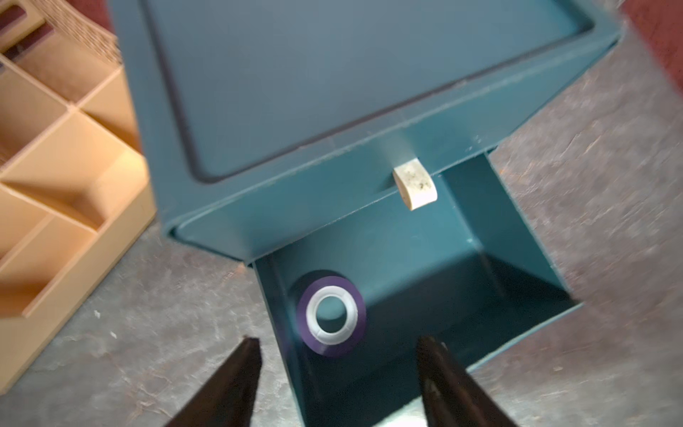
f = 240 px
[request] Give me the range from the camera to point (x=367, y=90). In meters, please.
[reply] 0.086 meters.
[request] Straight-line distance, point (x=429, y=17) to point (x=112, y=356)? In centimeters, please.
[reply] That's roughly 37.7 centimeters.
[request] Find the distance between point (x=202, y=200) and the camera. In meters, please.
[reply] Somewhere near 0.067 meters.
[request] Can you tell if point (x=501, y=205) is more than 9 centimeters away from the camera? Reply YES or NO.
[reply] YES
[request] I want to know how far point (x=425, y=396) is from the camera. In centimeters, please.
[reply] 8.7 centimeters, roughly.
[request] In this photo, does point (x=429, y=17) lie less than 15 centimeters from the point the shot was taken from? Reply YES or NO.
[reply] YES
